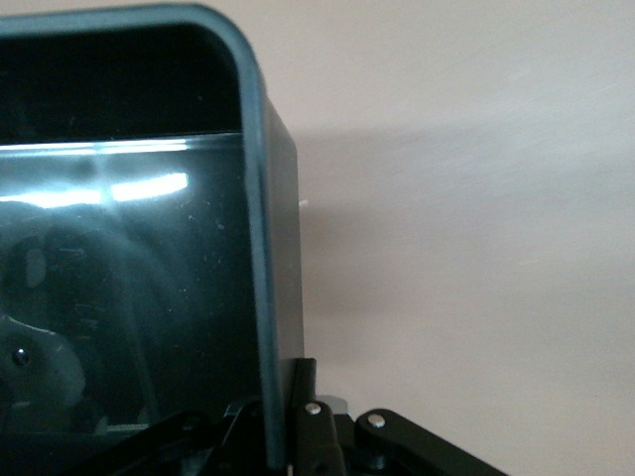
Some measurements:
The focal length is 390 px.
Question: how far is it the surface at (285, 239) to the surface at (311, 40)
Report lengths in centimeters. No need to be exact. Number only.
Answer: 19

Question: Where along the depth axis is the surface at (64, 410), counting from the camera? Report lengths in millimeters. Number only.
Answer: 229

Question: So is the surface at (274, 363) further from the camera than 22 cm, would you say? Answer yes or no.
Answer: No

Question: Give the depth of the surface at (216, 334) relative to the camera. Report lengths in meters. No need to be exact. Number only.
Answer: 0.21

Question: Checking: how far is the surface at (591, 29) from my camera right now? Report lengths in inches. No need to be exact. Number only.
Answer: 9

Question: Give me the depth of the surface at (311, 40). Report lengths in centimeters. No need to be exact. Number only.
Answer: 25

